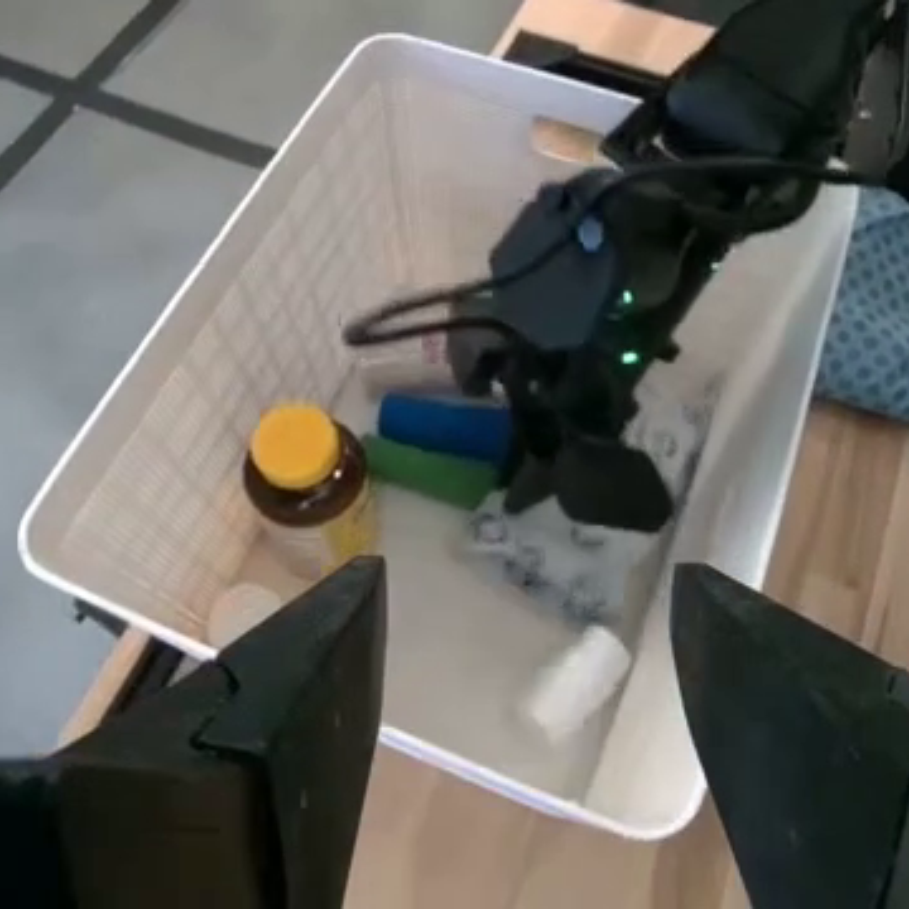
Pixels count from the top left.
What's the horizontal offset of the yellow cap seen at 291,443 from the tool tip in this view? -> 4.3 in to the left
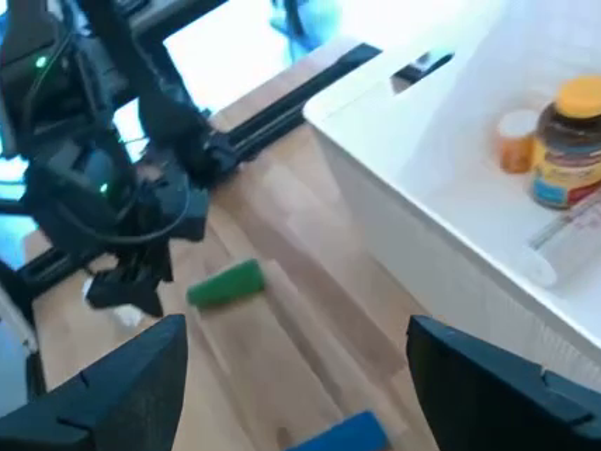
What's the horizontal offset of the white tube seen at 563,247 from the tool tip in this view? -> 11.3 in to the right
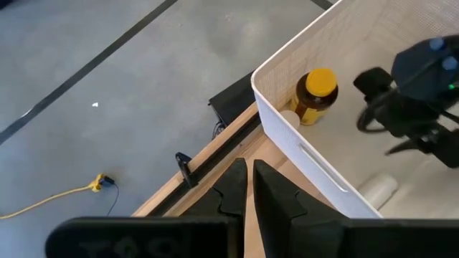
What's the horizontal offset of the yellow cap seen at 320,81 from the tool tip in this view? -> 5.4 in to the right
